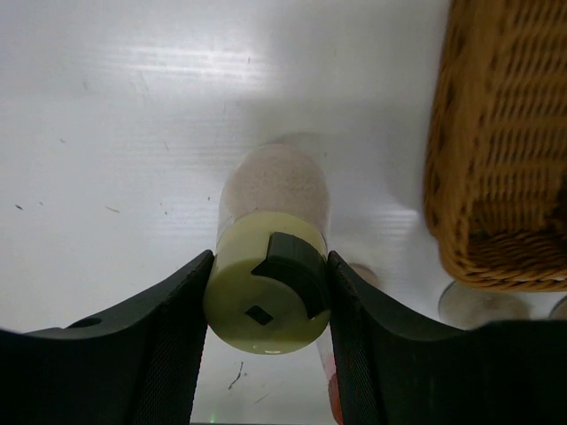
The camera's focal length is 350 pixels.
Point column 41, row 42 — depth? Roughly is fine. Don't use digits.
twenty-two centimetres
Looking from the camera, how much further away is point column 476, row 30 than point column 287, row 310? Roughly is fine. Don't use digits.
five centimetres
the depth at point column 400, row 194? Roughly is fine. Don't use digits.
twenty-six centimetres
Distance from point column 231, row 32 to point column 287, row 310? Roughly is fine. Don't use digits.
eighteen centimetres
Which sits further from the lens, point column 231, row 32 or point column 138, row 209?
point column 138, row 209
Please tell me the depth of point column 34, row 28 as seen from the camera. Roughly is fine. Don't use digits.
twenty-one centimetres
